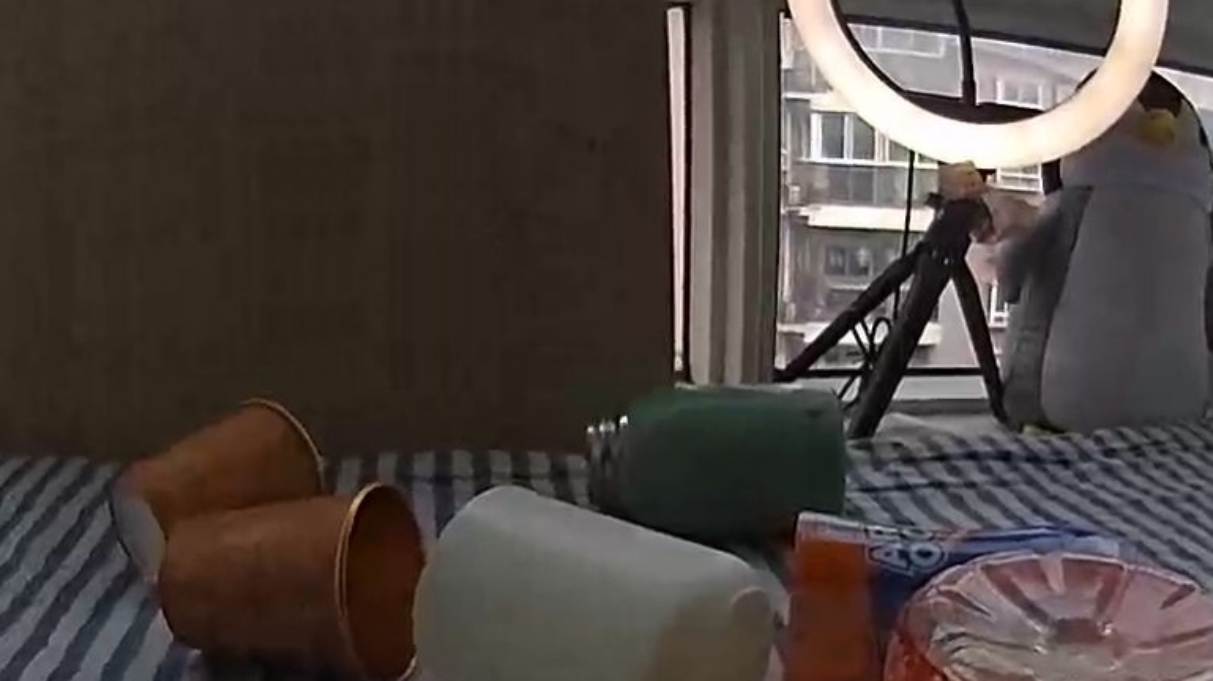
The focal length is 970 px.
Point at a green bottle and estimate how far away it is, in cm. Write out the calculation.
Position in the image: (696, 461)
Opposite edges: (592, 464), (846, 464)
Span in pixels = 846 - 592 = 254 px
True span ~ 12.3 cm
Distance = focal length * true span / span in pixels = 970 * 12.3 / 254 = 47.0 cm
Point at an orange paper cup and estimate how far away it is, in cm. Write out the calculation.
Position in the image: (292, 582)
Opposite edges: (282, 663), (297, 499)
Span in pixels = sqrt((297 - 282)**2 + (663 - 499)**2) = 165 px
True span ~ 5.8 cm
Distance = focal length * true span / span in pixels = 970 * 5.8 / 165 = 34.1 cm
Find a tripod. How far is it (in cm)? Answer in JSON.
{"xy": [888, 319], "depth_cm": 65.6}
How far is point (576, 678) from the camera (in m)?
0.277
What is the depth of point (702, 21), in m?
0.660
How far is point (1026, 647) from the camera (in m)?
0.167
